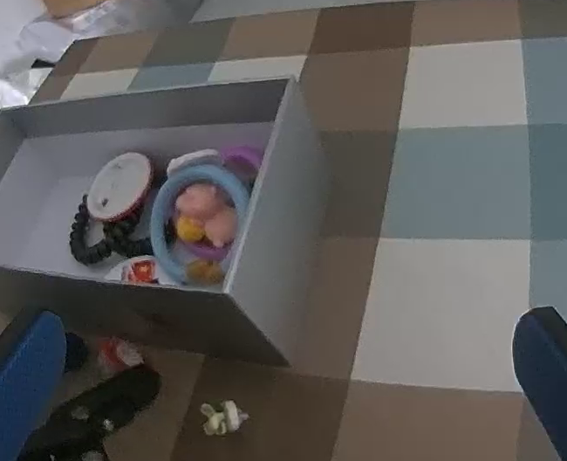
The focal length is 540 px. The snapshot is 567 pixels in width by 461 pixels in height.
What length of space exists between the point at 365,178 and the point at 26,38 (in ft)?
3.776

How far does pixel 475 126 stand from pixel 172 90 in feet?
0.465

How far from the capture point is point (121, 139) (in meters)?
0.269

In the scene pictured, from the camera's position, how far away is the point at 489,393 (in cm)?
17.6

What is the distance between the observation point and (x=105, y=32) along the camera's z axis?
40.59 inches

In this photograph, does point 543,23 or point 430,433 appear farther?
point 543,23

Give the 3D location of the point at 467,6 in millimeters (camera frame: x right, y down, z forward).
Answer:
(110, -131, 288)

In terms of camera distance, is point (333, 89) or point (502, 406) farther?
point (333, 89)

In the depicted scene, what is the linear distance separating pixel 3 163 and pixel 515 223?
0.267m

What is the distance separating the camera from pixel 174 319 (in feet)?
0.625

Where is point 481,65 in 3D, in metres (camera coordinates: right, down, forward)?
(0.105, -0.084, 0.259)

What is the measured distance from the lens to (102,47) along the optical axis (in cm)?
39.5

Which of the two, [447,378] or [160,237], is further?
[160,237]

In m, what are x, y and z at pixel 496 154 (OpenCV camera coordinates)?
(0.096, -0.032, 0.228)

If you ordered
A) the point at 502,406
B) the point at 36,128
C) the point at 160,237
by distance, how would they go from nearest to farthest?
1. the point at 502,406
2. the point at 160,237
3. the point at 36,128

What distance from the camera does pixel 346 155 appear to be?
0.845ft

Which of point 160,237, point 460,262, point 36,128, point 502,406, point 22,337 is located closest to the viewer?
point 22,337

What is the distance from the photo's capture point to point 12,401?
8.6 cm

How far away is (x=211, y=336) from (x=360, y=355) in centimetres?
5.6

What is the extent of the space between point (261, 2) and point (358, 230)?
102.0cm

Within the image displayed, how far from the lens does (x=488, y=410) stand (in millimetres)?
172

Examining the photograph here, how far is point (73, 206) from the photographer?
0.297 metres

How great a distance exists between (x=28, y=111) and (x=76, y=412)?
17.2cm
